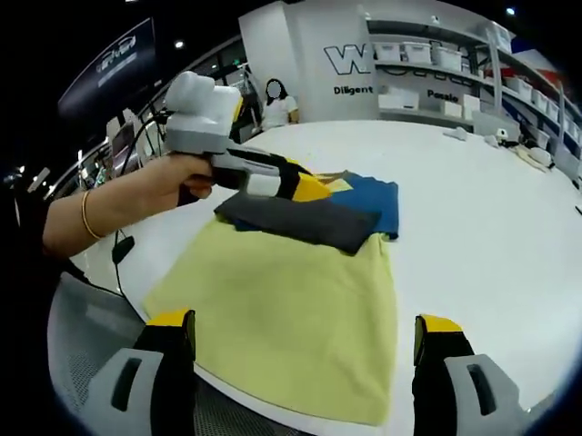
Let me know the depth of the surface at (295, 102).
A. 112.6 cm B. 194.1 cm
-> B.
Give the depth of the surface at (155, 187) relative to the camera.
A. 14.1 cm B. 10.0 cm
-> A.
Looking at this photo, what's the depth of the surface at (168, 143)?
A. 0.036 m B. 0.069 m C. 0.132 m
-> C.
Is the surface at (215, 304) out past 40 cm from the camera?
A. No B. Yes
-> A.
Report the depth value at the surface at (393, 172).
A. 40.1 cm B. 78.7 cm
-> A.
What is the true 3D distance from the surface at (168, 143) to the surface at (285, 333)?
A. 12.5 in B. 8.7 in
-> B.
